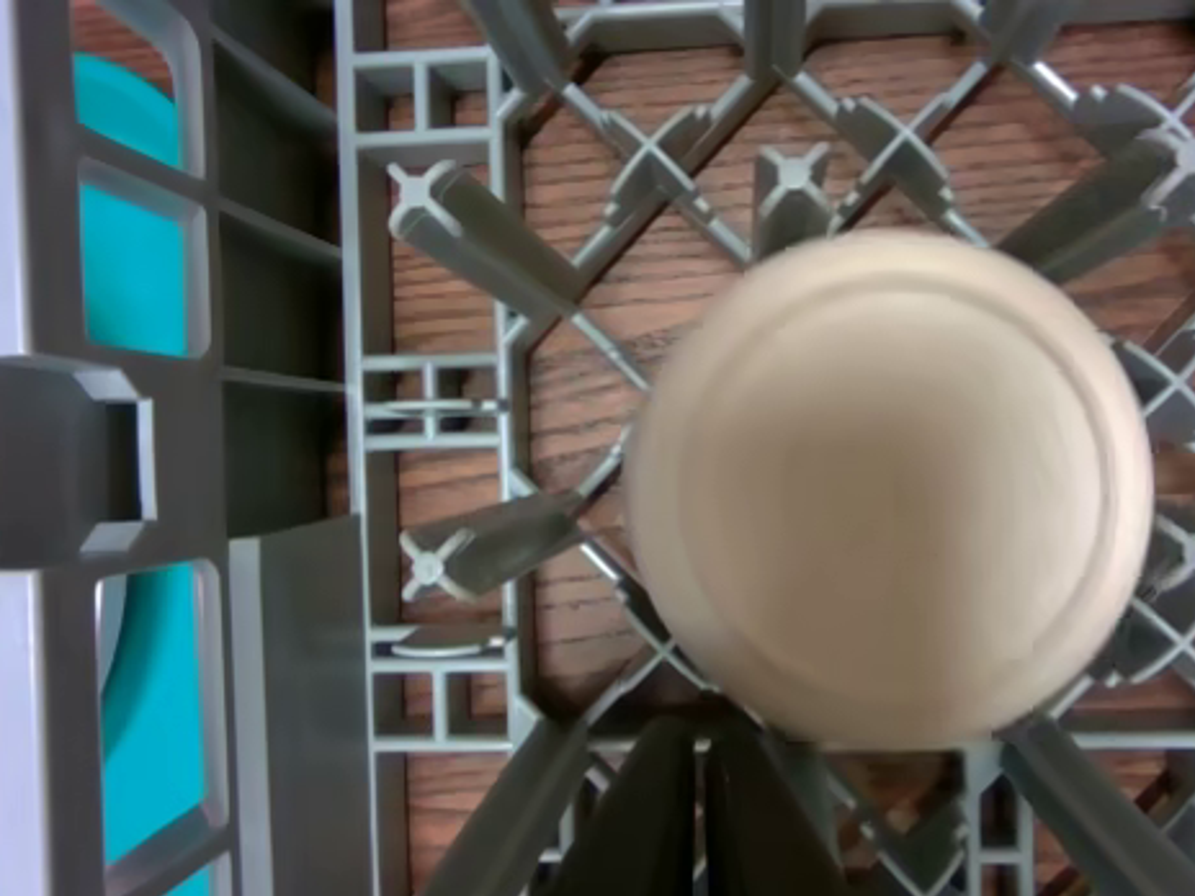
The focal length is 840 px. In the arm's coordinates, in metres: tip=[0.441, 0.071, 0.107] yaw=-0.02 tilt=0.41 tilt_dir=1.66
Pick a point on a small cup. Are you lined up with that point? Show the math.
Small cup: pixel (889, 477)
Going straight down, the gripper lands at: (717, 600)
Error right in the picture ≈ 0.020 m
Error up in the picture ≈ 0.033 m
Picture right, in the arm's axes = (cos(yaw), sin(yaw)) = (cos(-0.02), sin(-0.02)) = (1.000, -0.020)
Picture up, in the arm's axes = (-sin(yaw), cos(yaw)) = (0.020, 1.000)
Move = error right × picture right + error up × picture up = 0.020 × (1.000, -0.020) + 0.033 × (0.020, 1.000) = (0.021, 0.033) m
Target = tip + move = (0.441, 0.071) + (0.021, 0.033) = (0.462, 0.104) m
Distance to move = √(0.021² + 0.033²) = 0.039 m
Lined up (within 0.02 m)? 0.039 ≥ 0.02, so no
